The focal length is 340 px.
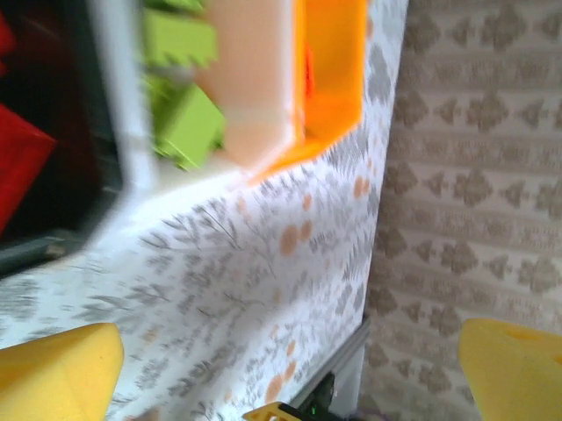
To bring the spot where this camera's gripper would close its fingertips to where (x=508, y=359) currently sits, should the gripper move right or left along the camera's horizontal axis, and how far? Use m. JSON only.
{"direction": "right", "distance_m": 0.048}

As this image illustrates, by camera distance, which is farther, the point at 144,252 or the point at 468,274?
the point at 468,274

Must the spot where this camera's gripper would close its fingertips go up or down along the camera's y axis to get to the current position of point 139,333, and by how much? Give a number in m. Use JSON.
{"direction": "down", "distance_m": 0.054}

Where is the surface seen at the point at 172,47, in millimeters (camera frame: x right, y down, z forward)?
(-61, -90, 187)

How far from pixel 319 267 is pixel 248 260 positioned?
180 mm

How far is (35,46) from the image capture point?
0.12 metres

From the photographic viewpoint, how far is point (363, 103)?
1.729ft

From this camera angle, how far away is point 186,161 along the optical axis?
201 millimetres

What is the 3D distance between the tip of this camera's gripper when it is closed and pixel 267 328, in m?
0.32

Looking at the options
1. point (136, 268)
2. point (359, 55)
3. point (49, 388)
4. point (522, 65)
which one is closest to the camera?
point (49, 388)

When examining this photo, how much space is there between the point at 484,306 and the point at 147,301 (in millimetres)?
663

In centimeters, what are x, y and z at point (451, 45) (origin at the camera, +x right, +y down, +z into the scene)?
(31.4, -31.1, 63.3)

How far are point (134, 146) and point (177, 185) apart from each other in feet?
0.23

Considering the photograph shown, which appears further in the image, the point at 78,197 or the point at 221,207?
the point at 221,207

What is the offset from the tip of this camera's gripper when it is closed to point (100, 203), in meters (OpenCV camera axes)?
(-0.073, -0.037, 0.038)

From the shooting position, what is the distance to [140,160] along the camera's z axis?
0.434 feet

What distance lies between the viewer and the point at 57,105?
124 millimetres

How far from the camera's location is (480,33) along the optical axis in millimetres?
607

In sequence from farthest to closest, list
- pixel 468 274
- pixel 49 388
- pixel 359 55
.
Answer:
pixel 468 274, pixel 359 55, pixel 49 388

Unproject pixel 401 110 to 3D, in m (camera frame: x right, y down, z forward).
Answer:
(0.241, -0.207, 0.697)

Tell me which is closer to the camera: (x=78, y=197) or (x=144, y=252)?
(x=78, y=197)

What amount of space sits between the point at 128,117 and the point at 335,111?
0.23 metres

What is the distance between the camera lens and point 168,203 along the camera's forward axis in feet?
0.63

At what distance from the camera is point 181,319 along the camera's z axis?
10.95 inches

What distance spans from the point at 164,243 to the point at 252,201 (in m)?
0.10

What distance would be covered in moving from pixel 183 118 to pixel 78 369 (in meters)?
0.14

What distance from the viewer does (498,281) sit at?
649mm
